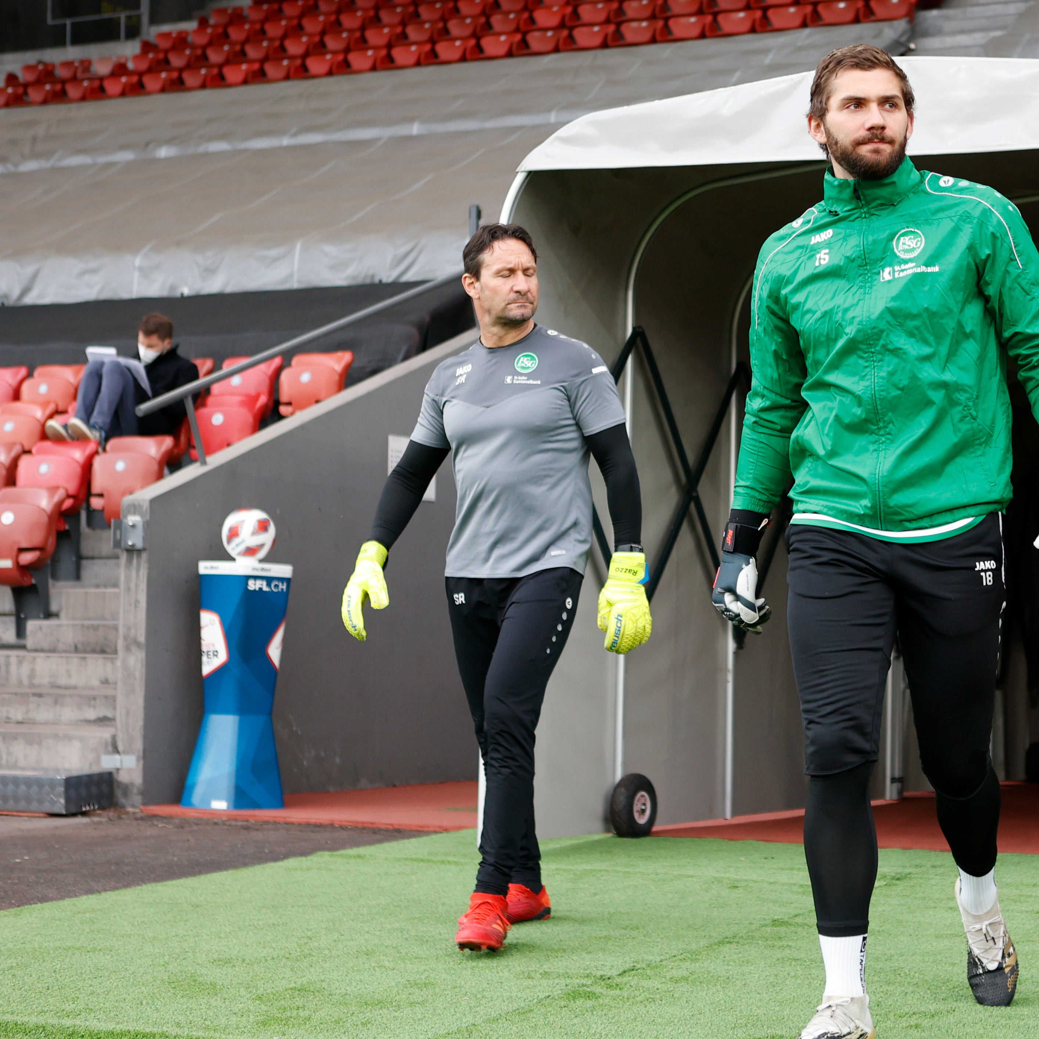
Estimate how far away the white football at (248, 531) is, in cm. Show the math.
Opposite edges: (220, 534), (275, 534)
Actual size ≈ 26.3 cm
Size in pixels = 275 − 220 = 55 px
Focal length ≈ 1600 px
Distance = focal length × actual size ÷ size in pixels = 1600 × 26.3 ÷ 55 = 765.1 cm
